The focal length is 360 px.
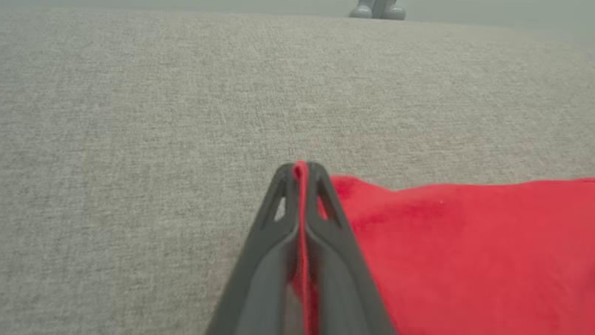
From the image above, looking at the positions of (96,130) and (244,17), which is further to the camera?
(244,17)

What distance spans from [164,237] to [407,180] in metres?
0.103

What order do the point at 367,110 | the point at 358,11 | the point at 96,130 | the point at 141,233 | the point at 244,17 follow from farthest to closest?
1. the point at 358,11
2. the point at 244,17
3. the point at 367,110
4. the point at 96,130
5. the point at 141,233

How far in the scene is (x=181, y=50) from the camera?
209 mm

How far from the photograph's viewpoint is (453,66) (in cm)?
24.2

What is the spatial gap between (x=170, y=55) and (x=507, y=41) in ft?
0.874

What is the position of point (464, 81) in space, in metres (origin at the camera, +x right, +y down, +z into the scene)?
(0.105, -0.054, 0.228)

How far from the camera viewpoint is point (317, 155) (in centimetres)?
16.3

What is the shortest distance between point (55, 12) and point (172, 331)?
0.225 m

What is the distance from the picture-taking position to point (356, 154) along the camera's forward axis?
0.547 ft

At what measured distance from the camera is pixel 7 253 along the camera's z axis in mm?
115

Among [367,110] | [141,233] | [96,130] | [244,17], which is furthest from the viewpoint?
[244,17]

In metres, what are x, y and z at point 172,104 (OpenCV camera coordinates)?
(-0.061, -0.030, 0.173)

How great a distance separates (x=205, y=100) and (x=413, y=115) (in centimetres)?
10.9

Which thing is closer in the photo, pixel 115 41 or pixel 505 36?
pixel 115 41

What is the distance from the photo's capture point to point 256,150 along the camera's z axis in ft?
0.525

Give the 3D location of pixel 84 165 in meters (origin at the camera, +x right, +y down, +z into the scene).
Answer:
(-0.085, -0.001, 0.142)

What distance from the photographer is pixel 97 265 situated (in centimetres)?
11.7

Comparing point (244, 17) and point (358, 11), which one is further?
point (358, 11)

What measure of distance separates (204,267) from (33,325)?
51mm

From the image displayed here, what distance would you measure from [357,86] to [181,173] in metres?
0.112

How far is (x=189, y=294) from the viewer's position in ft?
0.380

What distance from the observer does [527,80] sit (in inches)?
9.55
